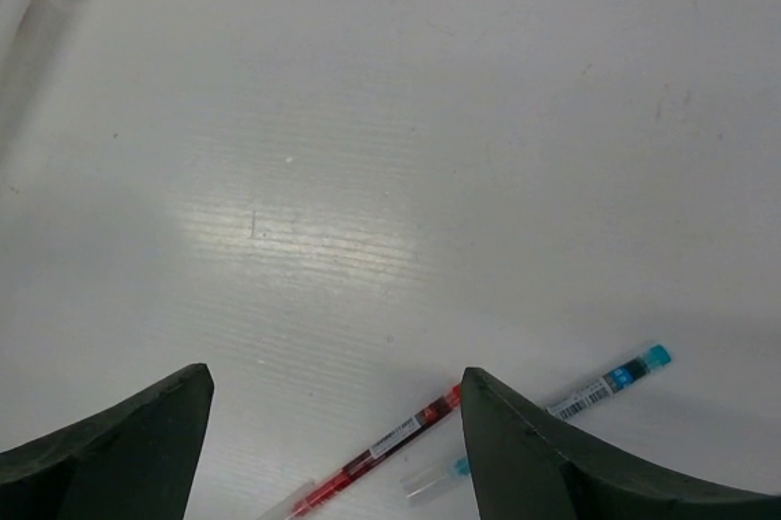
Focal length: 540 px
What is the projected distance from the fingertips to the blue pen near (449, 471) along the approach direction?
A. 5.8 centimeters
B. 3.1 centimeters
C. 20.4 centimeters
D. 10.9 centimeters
B
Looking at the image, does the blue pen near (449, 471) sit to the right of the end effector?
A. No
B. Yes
B
